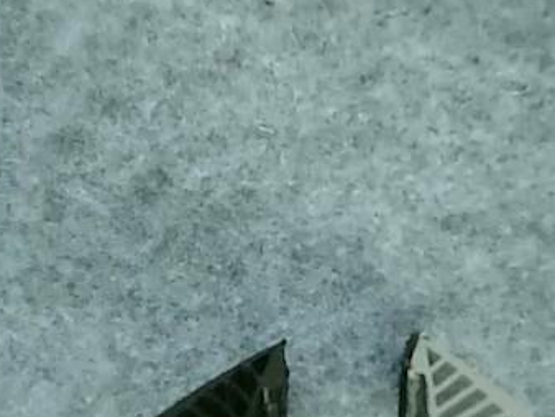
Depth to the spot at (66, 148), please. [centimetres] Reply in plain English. 12.6 centimeters, roughly.
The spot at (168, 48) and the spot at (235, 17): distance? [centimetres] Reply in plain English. My estimate is 1.2 centimeters.
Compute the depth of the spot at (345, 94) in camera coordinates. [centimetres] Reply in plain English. 12.0 centimeters.
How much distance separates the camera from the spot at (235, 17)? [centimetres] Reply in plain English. Estimated at 12.2 centimeters.
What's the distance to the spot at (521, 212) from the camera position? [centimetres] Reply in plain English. Looks like 11.8 centimeters.
